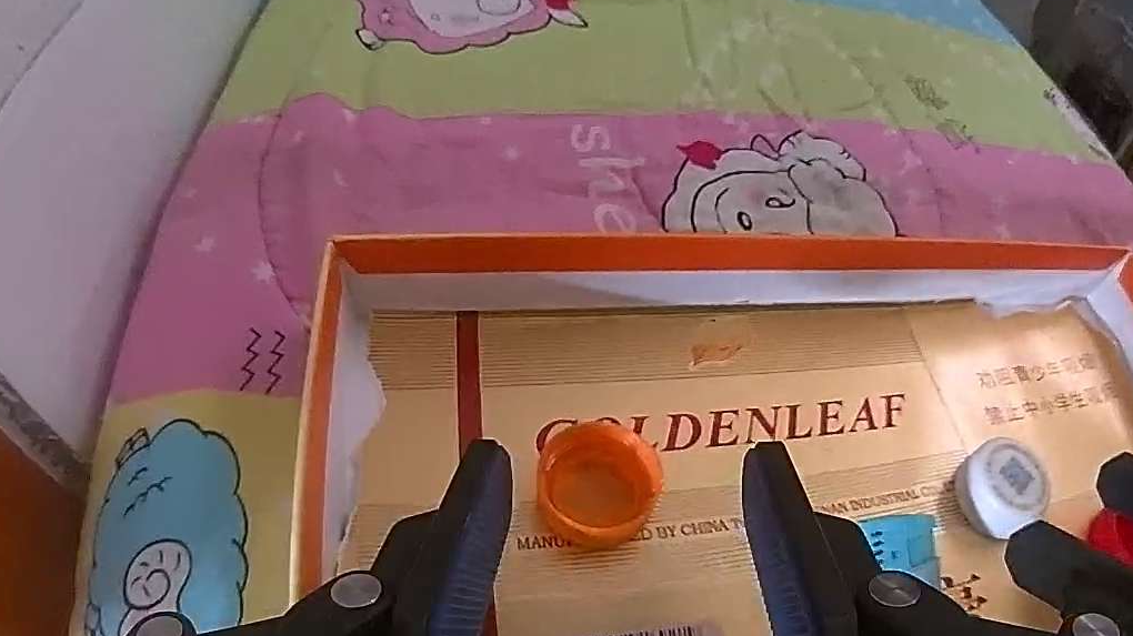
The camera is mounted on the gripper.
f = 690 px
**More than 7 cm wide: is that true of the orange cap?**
no

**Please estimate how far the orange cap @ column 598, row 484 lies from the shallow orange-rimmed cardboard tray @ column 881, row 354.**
around 10.7 cm

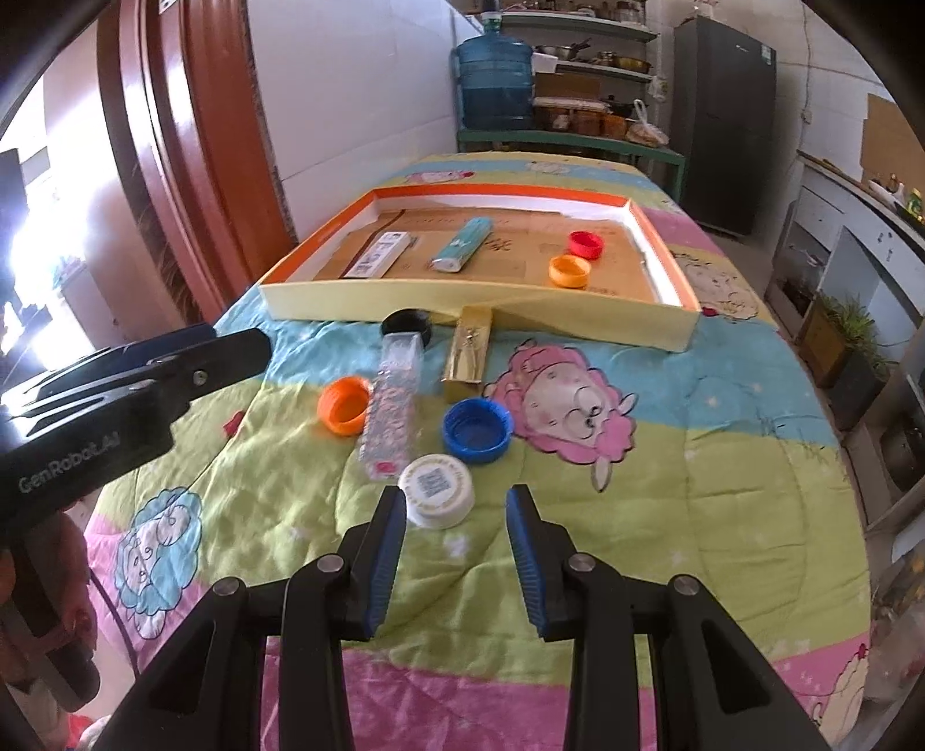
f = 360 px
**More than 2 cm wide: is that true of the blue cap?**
yes

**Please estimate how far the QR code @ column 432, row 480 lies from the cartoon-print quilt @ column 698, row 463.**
around 13.0 cm

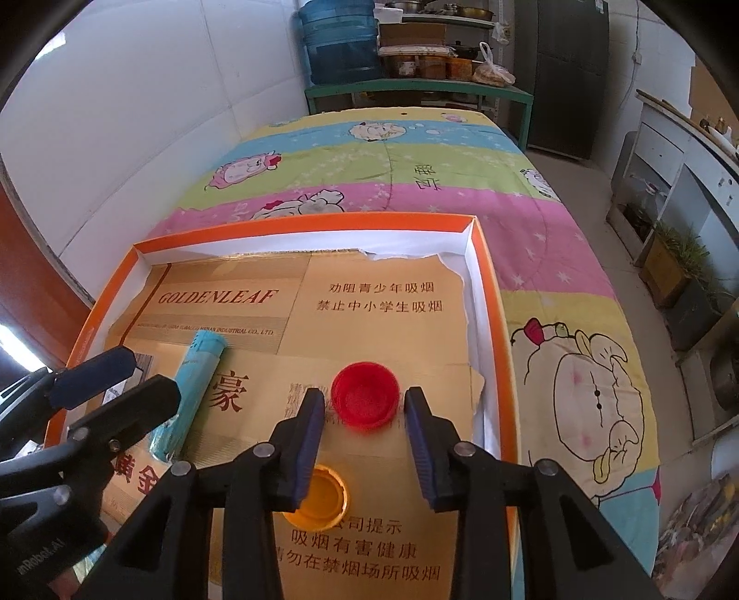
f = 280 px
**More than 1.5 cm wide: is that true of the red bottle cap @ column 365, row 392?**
yes

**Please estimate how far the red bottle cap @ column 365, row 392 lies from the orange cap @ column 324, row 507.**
around 5.6 cm

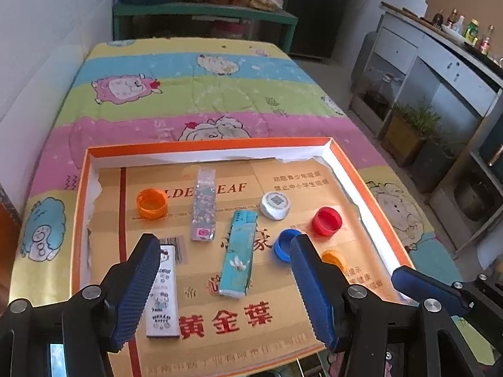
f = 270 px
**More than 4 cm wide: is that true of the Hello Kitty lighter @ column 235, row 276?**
no

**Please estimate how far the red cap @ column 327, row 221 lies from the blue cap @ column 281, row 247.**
around 6.7 cm

